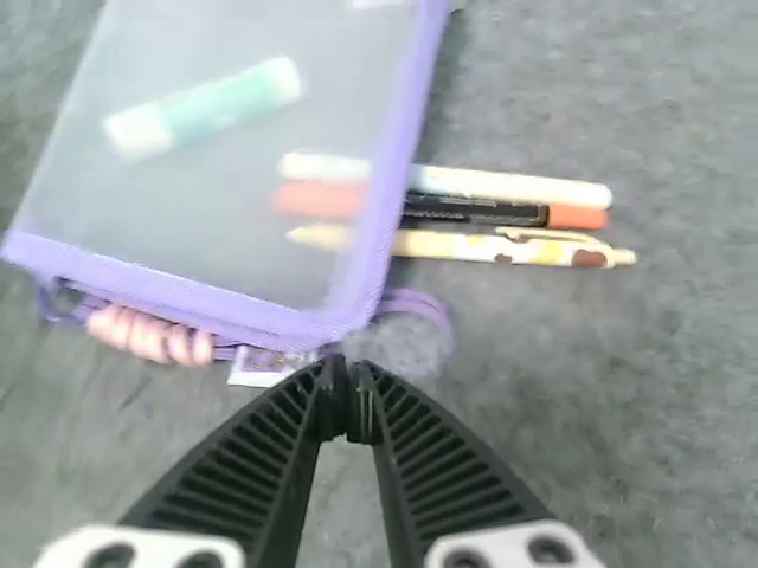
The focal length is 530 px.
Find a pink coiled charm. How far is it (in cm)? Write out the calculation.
Location: (149, 334)
Edges: (88, 318), (212, 357)
Apparent size = √((212 − 88)² + (357 − 318)²) = 130 px
Physical size ≈ 4.9 cm
Distance = focal length × physical size / apparent size = 530 × 4.9 / 130 = 20.0 cm
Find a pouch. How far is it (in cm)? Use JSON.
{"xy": [237, 179], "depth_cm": 23.5}
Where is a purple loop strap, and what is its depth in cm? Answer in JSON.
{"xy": [417, 316], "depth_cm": 21.8}
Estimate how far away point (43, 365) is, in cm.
19.8
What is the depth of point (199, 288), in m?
0.188
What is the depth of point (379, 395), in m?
0.119
